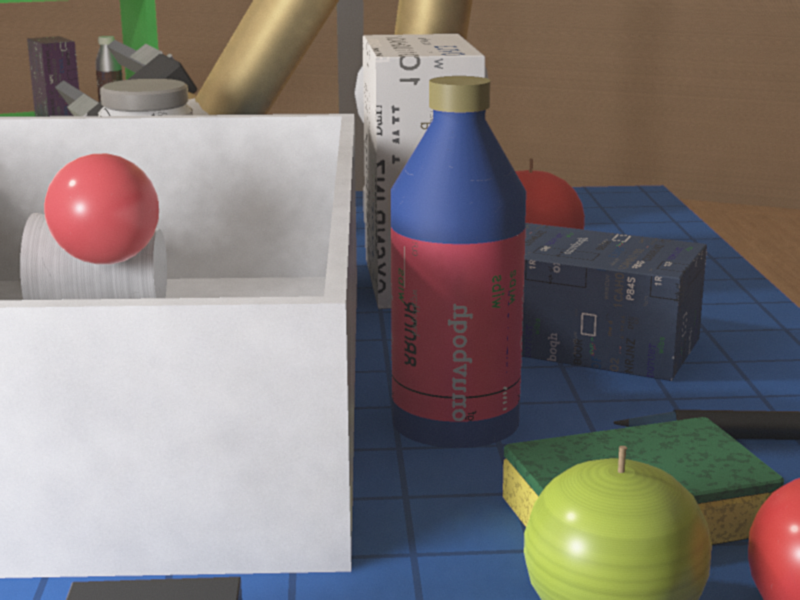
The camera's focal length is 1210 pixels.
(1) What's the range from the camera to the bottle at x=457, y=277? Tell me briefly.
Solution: I'd estimate 59.2 cm.
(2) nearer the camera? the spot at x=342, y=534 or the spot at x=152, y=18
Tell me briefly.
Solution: The closer one is the spot at x=342, y=534.
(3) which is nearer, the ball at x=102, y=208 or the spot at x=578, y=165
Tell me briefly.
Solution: Closer: the ball at x=102, y=208
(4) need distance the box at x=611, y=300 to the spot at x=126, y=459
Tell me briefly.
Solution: It comes to 32.2 cm.
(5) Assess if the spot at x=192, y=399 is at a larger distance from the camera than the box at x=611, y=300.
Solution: No
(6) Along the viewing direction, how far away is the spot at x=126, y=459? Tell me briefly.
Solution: I'd say 49.3 cm.
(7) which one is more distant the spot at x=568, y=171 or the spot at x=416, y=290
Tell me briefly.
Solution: The spot at x=568, y=171 is further away.
